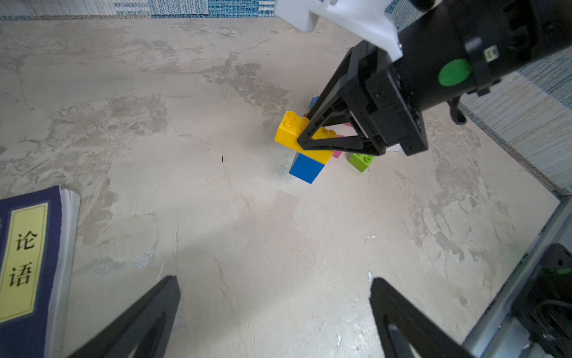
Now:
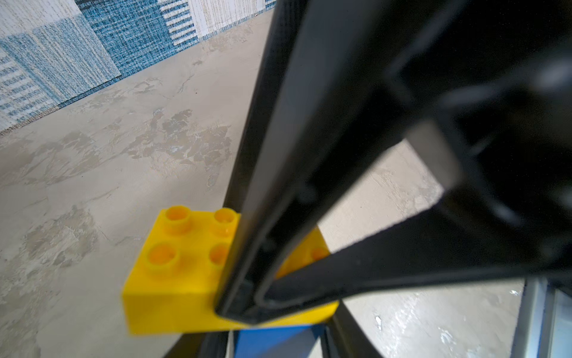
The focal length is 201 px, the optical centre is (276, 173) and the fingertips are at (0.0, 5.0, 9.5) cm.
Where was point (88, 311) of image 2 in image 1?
[150, 171]
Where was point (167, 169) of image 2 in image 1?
[232, 100]
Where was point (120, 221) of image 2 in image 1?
[187, 121]
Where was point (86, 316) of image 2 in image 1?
[148, 173]
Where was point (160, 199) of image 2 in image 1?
[222, 119]
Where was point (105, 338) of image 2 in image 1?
[160, 194]
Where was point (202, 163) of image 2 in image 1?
[261, 108]
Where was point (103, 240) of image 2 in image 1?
[171, 128]
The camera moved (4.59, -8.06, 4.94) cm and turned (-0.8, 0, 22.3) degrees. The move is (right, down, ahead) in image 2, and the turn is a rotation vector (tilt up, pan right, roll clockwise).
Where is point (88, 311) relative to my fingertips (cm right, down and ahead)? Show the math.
Match in image 1: (150, 171)
Lens distortion: small, but non-square pixels can throw off triangulation
Depth by eye ≈ 21.0 cm
Right of the camera ≈ -19.8 cm
Down from the camera ≈ 13.7 cm
From the fingertips = (right, down, depth) - fingertips = (-19.8, 13.7, 21.0) - (0.0, 5.0, 9.5) = (-19.8, 8.7, 11.5) cm
Is that point where the fingertips would close? no
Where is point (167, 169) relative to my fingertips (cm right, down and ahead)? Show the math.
Match in image 1: (232, 100)
Lens distortion: small, but non-square pixels can throw off triangulation
Depth by eye ≈ 30.1 cm
Right of the camera = (x - centre x) · depth / focal length = (167 - 276) · 30.1 / 201 = -16.3 cm
Down from the camera = (y - centre y) · depth / focal length = (169 - 173) · 30.1 / 201 = -0.6 cm
From the fingertips = (right, down, depth) - fingertips = (-16.3, -0.6, 30.1) - (0.0, 5.0, 9.5) = (-16.3, -5.6, 20.6) cm
Is that point where the fingertips would close? no
